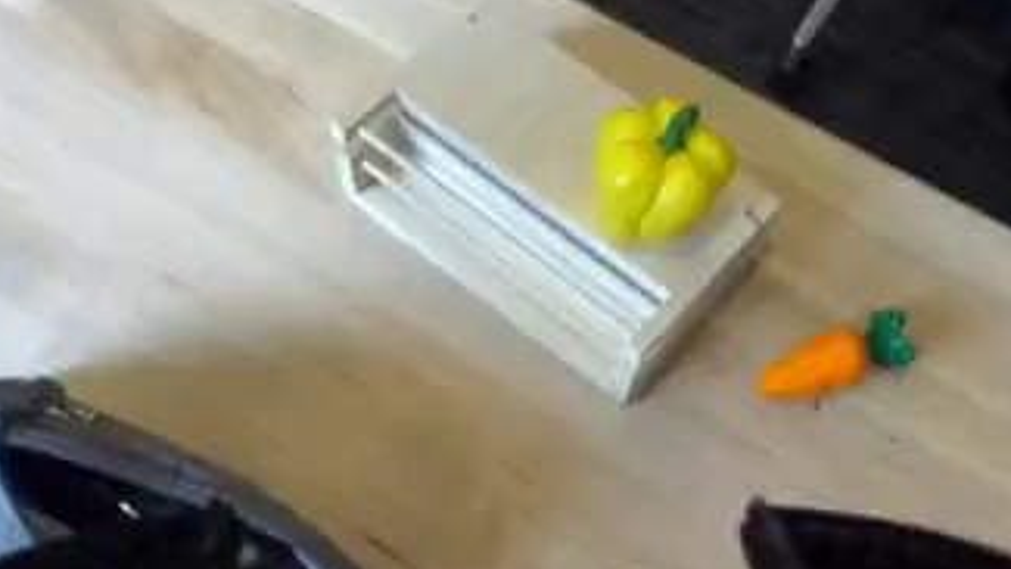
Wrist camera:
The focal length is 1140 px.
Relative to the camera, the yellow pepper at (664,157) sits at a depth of 48 centimetres.
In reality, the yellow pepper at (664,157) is 6 centimetres wide.
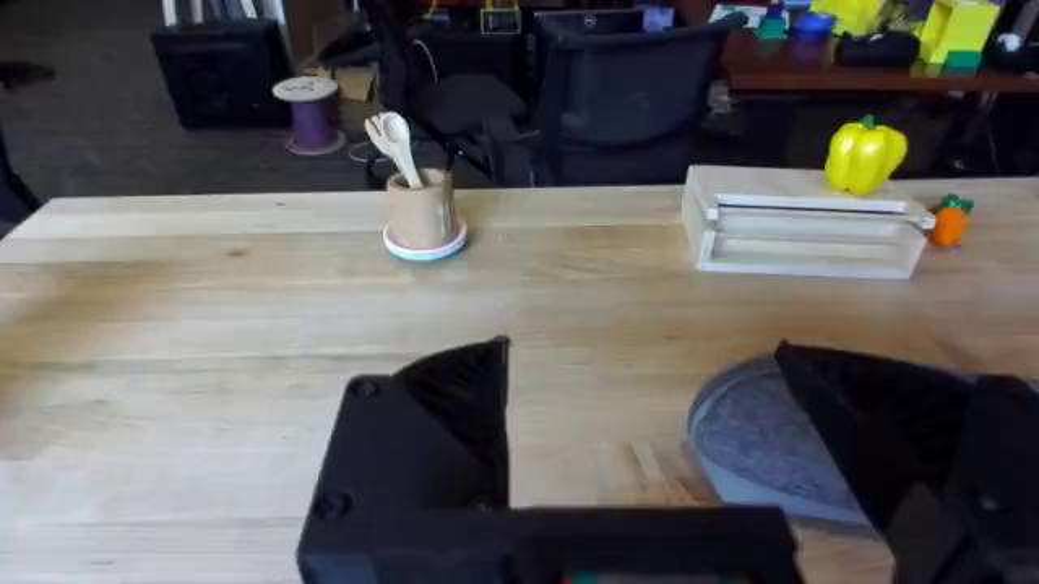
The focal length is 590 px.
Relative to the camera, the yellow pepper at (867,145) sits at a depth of 50 centimetres.
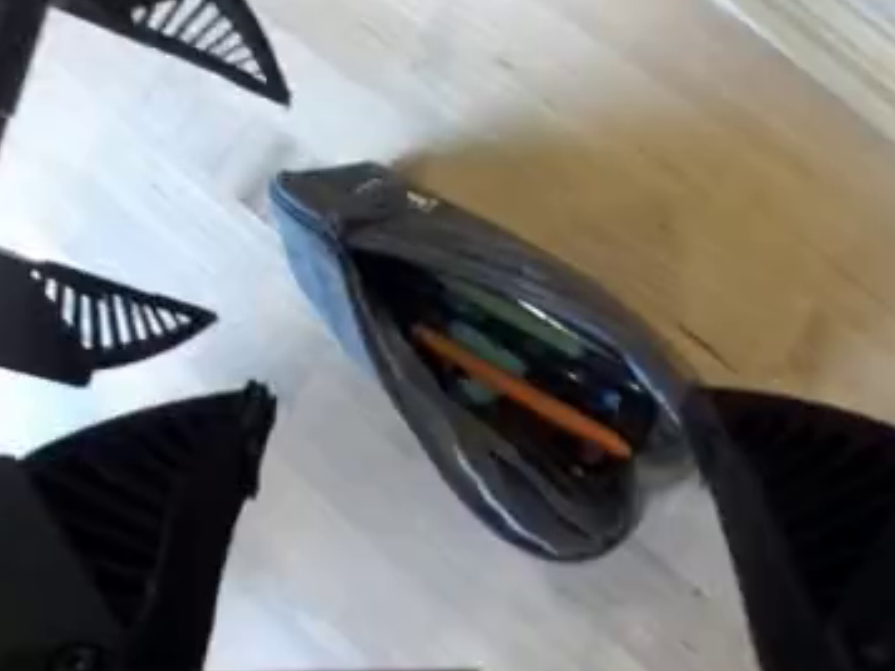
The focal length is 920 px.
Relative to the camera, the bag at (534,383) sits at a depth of 43 centimetres.
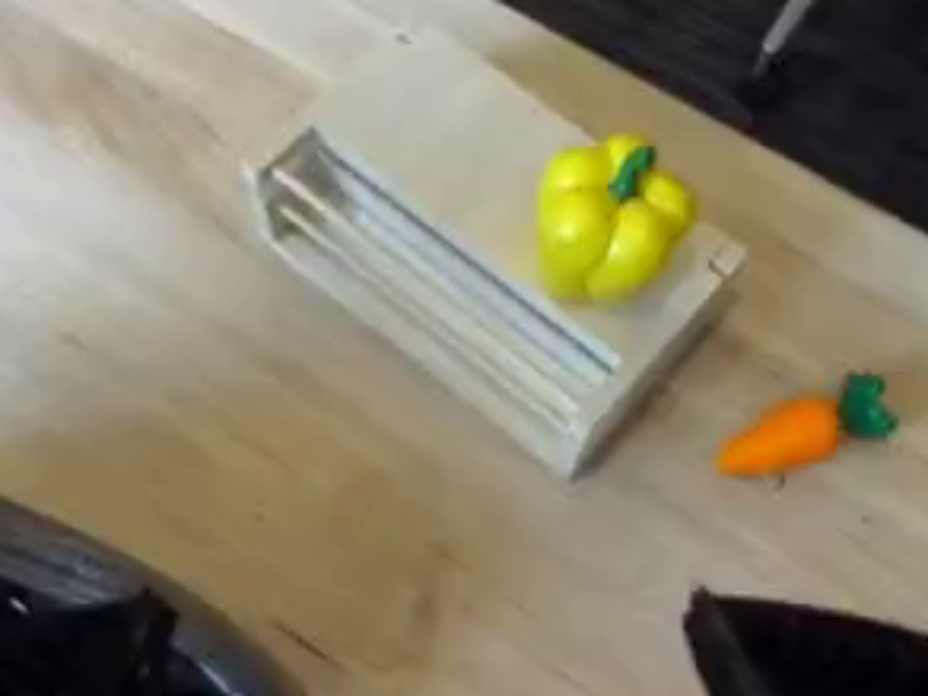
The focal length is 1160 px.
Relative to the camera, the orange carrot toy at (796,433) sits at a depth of 49 centimetres.
